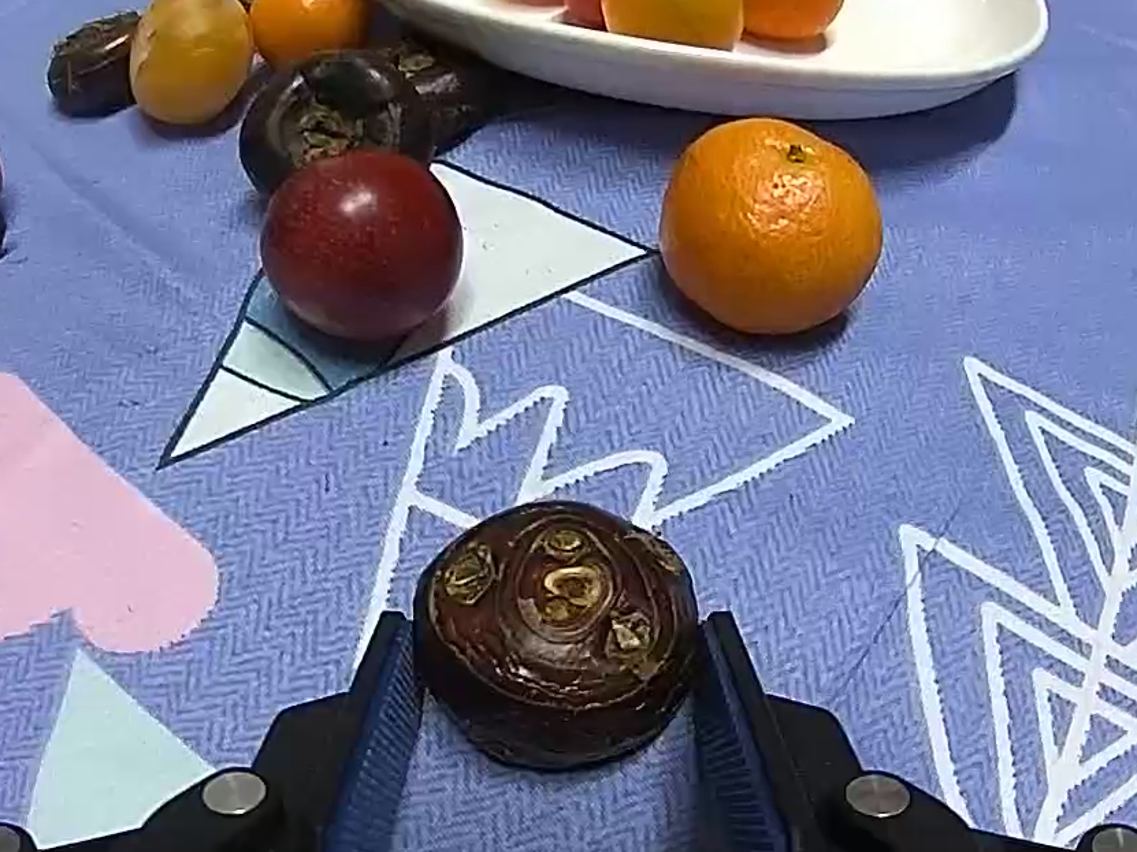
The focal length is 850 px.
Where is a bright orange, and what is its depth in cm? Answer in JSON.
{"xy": [770, 216], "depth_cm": 14.8}
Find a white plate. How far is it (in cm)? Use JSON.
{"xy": [946, 12], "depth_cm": 25.8}
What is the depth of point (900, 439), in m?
0.157
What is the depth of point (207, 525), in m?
0.139
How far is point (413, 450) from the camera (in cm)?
15.2
